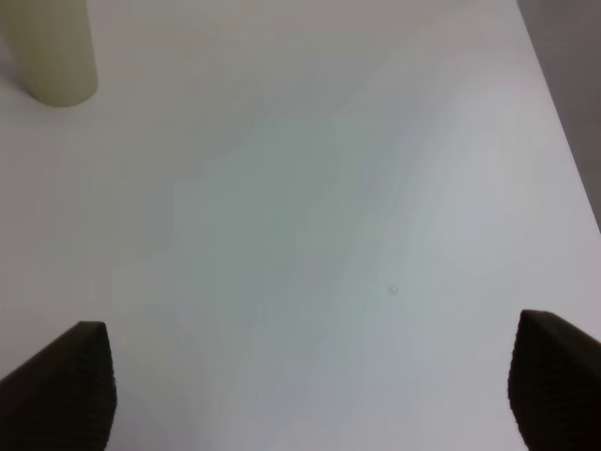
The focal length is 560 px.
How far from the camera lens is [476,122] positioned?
53.3 centimetres

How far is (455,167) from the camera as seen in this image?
1.622 ft

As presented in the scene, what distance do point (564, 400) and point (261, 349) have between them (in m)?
0.286

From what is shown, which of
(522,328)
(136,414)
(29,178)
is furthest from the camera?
(29,178)

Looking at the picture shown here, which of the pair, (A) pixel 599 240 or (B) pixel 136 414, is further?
(A) pixel 599 240

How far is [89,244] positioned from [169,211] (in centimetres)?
6.2

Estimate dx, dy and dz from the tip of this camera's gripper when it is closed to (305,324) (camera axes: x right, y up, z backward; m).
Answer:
(0.000, -0.035, -0.268)

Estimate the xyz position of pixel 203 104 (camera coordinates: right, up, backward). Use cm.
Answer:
(-8.4, 11.0, -50.3)

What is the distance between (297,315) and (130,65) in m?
0.289

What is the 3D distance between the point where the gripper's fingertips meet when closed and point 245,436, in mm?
241

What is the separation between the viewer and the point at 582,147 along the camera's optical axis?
0.919 m

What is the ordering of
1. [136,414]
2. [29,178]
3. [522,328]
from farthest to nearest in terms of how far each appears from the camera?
[29,178] > [136,414] > [522,328]

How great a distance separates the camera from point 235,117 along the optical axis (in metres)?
0.499

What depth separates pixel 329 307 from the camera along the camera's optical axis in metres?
0.397

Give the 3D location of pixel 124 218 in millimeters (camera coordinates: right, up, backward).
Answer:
(-129, 8, -423)

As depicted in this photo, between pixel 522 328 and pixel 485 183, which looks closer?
pixel 522 328

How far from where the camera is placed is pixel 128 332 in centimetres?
37.1

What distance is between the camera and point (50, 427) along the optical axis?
0.093 metres

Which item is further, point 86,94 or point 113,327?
point 86,94

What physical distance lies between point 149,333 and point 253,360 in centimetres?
7.0

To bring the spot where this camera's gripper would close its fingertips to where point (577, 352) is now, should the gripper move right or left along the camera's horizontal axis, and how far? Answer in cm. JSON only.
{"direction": "right", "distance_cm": 4.3}

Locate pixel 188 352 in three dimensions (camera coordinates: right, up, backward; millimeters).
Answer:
(-71, -80, -367)

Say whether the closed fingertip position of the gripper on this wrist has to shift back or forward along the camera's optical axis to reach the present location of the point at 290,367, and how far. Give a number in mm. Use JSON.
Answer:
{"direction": "forward", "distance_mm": 248}

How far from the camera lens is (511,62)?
1.954 ft

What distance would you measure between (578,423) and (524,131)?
482 millimetres

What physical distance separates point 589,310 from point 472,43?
1.049 feet

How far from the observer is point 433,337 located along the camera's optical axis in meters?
0.392
